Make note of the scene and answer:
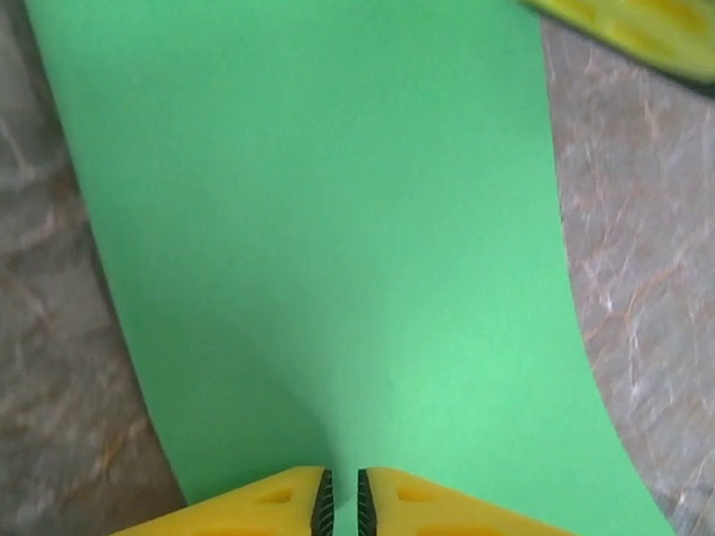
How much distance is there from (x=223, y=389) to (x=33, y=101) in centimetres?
4.6

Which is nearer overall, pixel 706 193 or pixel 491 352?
pixel 491 352

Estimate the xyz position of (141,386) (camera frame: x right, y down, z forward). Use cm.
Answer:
(-3.0, 1.6, 7.3)

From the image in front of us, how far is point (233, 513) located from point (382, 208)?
54mm

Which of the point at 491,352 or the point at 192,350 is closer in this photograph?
the point at 192,350

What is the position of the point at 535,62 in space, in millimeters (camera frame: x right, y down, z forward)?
(36, -42, 113)

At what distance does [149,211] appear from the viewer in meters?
0.072

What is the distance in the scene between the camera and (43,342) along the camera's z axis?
0.214 feet

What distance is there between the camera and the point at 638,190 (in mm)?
142

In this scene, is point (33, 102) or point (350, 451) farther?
point (350, 451)

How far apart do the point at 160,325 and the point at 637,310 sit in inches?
5.01

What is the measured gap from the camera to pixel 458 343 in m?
0.110

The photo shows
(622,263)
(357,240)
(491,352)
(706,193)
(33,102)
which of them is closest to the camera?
(33,102)

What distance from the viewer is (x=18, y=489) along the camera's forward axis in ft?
0.214

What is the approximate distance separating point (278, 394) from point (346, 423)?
0.052ft

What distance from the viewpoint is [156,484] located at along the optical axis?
7.5 centimetres

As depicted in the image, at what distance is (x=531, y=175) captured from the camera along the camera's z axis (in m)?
0.116

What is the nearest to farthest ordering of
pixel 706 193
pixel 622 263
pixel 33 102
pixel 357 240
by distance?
pixel 33 102
pixel 357 240
pixel 622 263
pixel 706 193

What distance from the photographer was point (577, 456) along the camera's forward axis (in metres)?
0.141

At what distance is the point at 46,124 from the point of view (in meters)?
0.063

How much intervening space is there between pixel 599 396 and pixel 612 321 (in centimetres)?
2.0

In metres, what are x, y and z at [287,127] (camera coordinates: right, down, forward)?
(-0.011, -0.021, 0.084)
